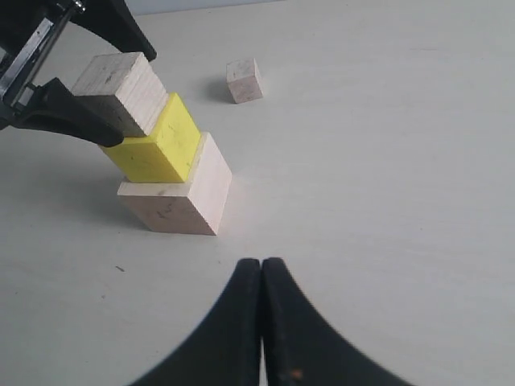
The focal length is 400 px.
The yellow cube at x=159, y=157 stays where it is. Does the small wooden cube at x=244, y=78 need to be moved left or right to reach it?
Left.
Is the small wooden cube at x=244, y=78 too wide relative to a 3 cm gripper opening?
Yes.
Is the small wooden cube at x=244, y=78 down or up from the yellow cube at x=159, y=157, going by the image?
Up.
Using the yellow cube at x=159, y=157 as the baseline, is the small wooden cube at x=244, y=78 farther from the camera or closer to it?
Farther.
